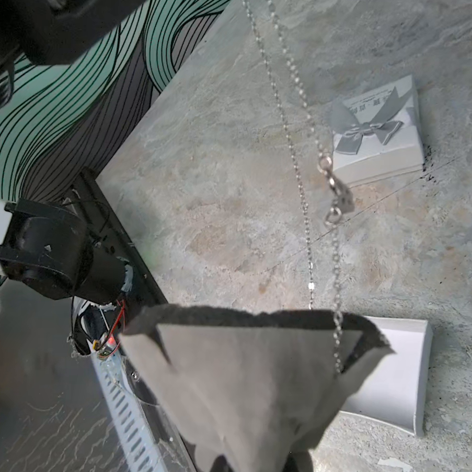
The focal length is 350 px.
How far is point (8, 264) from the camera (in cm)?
34.9
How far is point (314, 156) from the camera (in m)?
0.392
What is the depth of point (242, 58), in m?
0.536
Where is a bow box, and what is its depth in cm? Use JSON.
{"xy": [376, 119], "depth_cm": 31.6}
